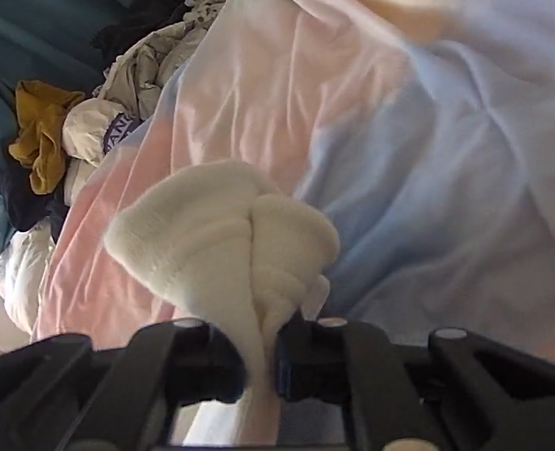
I'd like the distance from the camera to point (76,184). Report lengths in inches. Round it.

About 46 inches from the camera.

Is point (70,13) nearer than 40 inches to the camera or not?

nope

Order point (109,286) and point (120,402) by distance to the camera: which is closest?

Point (120,402) is the nearer one.

the camera and point (48,120) less than 30 inches apart?

nope

